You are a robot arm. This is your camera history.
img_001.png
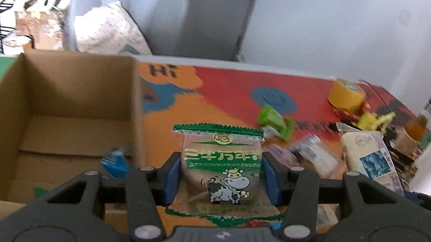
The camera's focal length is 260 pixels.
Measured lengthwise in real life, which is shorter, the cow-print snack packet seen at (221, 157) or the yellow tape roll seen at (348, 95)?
the cow-print snack packet

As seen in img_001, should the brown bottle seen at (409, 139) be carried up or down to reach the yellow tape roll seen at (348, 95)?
up

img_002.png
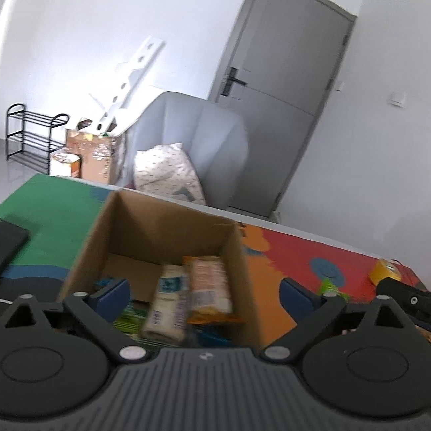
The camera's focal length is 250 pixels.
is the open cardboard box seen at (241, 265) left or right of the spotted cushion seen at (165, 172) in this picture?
right

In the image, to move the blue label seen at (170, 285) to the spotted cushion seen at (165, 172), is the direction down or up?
up

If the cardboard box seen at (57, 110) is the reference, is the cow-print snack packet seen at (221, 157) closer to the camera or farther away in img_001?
closer

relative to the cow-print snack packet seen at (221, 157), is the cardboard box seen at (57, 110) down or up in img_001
up

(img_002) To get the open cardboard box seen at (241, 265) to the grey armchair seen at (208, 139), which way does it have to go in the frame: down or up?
up

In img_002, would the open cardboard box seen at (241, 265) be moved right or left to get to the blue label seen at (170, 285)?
left

